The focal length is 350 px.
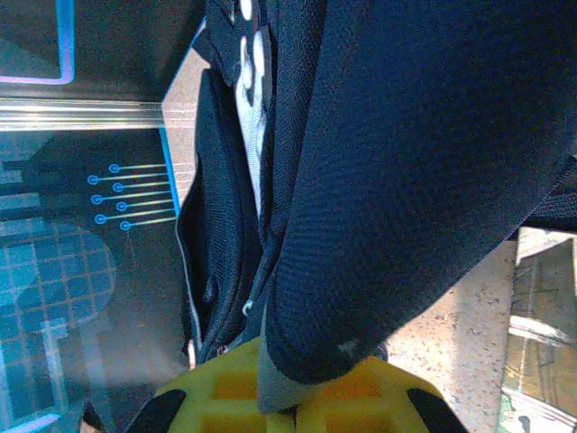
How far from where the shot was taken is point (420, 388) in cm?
6.2

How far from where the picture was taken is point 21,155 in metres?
0.58

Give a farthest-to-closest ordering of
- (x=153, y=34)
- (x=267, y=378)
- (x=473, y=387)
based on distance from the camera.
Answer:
(x=153, y=34)
(x=473, y=387)
(x=267, y=378)

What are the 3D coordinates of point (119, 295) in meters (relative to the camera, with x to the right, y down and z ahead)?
(-0.304, 0.134, 0.626)

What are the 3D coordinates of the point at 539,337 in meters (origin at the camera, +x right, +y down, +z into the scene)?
(0.121, 0.057, 0.169)

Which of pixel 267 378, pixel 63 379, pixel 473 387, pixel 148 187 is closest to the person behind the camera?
pixel 267 378

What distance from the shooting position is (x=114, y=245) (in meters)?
0.63

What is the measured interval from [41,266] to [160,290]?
196mm

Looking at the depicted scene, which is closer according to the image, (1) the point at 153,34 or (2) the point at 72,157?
(1) the point at 153,34

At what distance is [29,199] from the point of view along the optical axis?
0.58 metres

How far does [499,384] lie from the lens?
0.19m

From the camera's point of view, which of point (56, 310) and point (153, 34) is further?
point (56, 310)

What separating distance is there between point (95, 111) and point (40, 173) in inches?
5.60

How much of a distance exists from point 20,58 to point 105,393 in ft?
1.75

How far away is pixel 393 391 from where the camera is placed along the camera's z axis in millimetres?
62

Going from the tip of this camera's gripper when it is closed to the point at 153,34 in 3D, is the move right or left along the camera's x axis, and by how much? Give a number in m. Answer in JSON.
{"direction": "left", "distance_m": 0.192}

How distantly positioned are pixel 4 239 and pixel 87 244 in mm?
116

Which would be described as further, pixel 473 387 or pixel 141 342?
pixel 141 342

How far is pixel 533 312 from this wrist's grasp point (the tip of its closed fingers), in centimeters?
14.0

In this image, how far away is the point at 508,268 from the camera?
0.18m

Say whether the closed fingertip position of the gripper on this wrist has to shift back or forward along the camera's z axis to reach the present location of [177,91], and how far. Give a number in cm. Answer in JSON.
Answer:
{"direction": "forward", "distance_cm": 48.0}

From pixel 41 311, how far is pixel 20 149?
272mm

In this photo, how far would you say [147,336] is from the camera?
64.1 cm

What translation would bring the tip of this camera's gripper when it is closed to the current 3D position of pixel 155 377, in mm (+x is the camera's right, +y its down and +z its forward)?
(-247, 253, 546)

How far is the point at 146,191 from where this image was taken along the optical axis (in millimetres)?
678

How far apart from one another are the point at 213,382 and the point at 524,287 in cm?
16.6

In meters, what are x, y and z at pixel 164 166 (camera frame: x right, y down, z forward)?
(-0.250, -0.107, 0.703)
